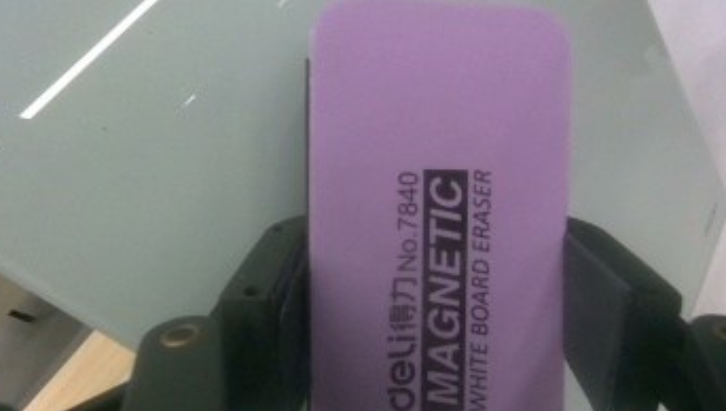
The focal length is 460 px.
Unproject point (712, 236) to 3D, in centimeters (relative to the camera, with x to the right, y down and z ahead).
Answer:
(18.7, 1.6, 23.4)

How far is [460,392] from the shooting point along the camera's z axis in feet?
0.250

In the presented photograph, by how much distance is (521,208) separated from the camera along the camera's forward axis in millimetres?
79

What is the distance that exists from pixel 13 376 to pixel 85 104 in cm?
177.1

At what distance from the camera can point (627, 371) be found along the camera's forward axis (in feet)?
0.216

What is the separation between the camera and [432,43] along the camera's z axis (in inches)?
3.12

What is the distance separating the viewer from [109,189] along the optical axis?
8.9cm

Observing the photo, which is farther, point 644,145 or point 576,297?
point 644,145

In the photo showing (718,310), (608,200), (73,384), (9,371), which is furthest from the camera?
(9,371)

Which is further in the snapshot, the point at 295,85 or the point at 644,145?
the point at 644,145

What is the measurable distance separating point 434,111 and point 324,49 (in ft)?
0.070

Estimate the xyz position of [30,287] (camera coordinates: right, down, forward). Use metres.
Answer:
(-0.058, 0.014, 0.082)

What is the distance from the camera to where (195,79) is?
9.8 cm

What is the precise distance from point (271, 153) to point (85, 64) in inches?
1.49

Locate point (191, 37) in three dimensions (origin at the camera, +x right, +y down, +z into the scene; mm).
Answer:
(-35, -35, 97)

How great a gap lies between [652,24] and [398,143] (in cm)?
18.1

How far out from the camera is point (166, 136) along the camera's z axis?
0.094 metres

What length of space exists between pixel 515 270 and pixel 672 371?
2.7 cm

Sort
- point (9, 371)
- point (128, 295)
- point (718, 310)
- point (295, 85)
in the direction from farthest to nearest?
point (9, 371), point (718, 310), point (295, 85), point (128, 295)

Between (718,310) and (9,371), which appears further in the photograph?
(9,371)

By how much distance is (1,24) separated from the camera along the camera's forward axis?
8.1 cm

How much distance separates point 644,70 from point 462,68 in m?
0.155

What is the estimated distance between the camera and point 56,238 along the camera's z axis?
84mm
